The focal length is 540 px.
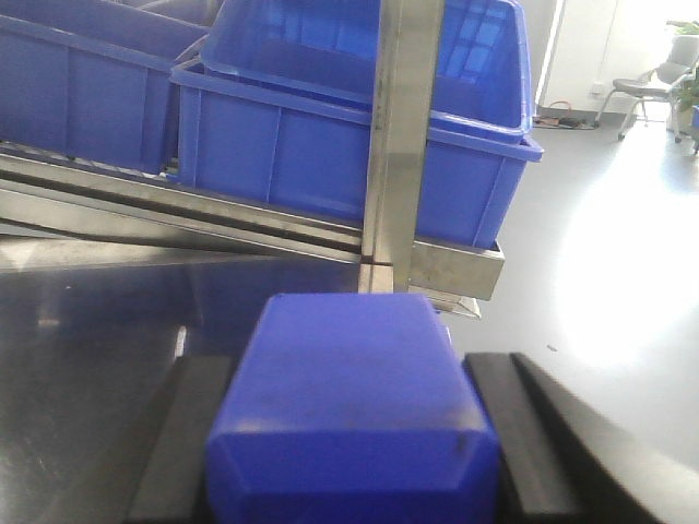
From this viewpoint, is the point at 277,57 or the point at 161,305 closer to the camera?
the point at 161,305

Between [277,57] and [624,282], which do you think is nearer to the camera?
[277,57]

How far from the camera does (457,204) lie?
2.436ft

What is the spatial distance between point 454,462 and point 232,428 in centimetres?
3.1

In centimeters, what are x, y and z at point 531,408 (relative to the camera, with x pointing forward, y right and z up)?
(9.3, 3.1, -2.8)

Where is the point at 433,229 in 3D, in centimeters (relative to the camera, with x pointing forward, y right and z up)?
(75.8, 11.8, 2.1)

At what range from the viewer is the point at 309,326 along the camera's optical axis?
107 mm

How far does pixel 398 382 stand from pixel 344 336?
1.8 cm

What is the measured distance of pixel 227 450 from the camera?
2.89 inches

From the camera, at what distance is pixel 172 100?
74.2 cm

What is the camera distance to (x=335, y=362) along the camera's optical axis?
9.3 cm

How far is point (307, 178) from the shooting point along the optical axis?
732mm

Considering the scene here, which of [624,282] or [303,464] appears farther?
[624,282]

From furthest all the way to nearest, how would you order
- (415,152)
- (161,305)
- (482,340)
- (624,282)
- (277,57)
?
(624,282) → (482,340) → (277,57) → (415,152) → (161,305)

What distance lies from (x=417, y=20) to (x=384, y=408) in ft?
1.849

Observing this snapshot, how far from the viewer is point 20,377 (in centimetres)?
45.6

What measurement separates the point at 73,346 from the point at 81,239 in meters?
0.245

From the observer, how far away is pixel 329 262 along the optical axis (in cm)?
69.9

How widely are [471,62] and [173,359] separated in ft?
2.439

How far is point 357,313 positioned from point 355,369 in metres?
0.021

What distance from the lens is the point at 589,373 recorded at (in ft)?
6.016

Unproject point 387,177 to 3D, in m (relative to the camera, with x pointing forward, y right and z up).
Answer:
(0.659, 0.047, 0.082)

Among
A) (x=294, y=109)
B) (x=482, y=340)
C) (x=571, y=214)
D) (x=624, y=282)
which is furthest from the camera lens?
(x=571, y=214)
